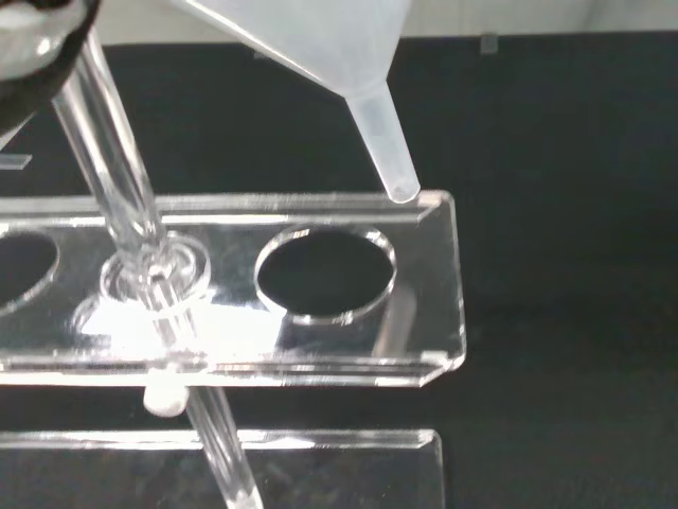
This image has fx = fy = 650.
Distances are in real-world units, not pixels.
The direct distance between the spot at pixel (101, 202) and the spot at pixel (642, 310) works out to 349 millimeters.
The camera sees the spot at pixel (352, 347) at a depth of 184 millimeters.
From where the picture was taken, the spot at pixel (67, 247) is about 227 millimeters away.
